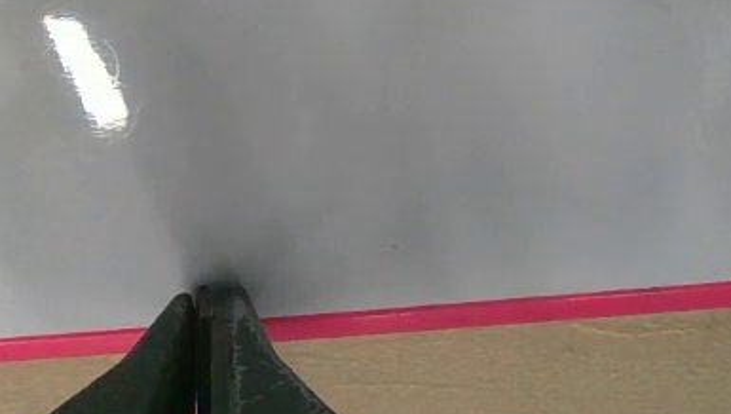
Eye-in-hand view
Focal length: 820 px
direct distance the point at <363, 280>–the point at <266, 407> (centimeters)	5.9
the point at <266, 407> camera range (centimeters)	9.2
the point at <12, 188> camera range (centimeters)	13.4
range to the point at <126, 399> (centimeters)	9.2
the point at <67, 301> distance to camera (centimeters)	14.7
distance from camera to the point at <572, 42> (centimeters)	12.8
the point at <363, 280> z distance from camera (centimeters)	14.9
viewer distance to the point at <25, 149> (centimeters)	13.0
